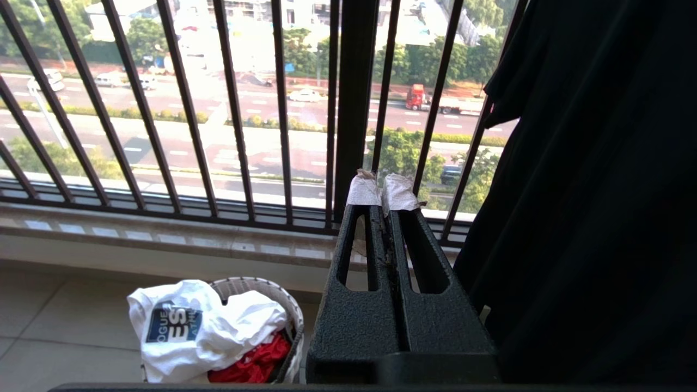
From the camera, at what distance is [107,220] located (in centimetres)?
120.0

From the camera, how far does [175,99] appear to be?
93.5cm

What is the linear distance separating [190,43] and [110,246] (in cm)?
76.9

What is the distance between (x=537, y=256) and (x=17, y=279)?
1705 millimetres

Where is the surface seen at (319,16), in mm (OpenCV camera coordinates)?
(-64, -387, 775)

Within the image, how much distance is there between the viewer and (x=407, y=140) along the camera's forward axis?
3.145ft

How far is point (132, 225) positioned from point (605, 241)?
4.222 ft

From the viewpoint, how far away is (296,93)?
0.904 meters

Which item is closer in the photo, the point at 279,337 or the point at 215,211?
the point at 279,337

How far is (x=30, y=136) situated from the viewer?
40.35 inches

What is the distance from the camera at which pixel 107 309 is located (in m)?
1.242

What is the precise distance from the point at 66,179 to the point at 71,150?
149mm

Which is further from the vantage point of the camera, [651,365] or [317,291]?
[317,291]

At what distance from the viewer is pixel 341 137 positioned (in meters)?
0.963

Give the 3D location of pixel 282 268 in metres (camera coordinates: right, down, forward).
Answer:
(-0.220, 0.242, 1.181)

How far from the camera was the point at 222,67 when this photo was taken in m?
0.861

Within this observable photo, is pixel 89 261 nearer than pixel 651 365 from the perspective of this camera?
No
